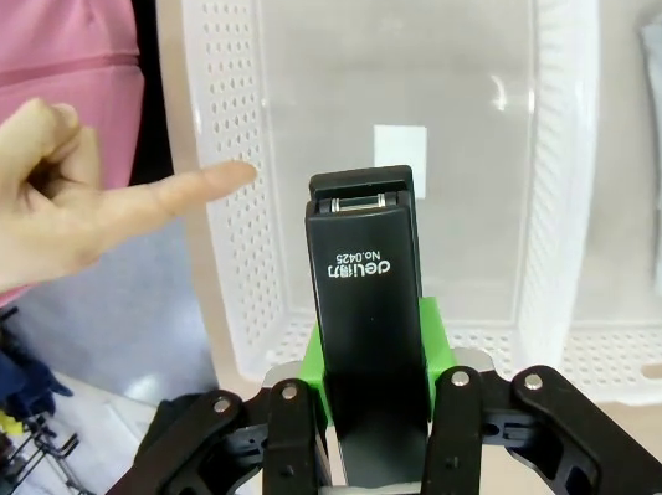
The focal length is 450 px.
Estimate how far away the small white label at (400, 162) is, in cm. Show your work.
Physical span ≈ 3.6 cm
Edges: (374, 162), (426, 162)
Span in the image = 426 - 374 = 52 px
Distance from the camera = focal length · physical span / span in the image = 450 · 3.6 / 52 = 31.2 cm
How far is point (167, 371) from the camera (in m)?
1.789
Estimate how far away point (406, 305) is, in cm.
11.3
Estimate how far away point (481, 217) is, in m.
0.306
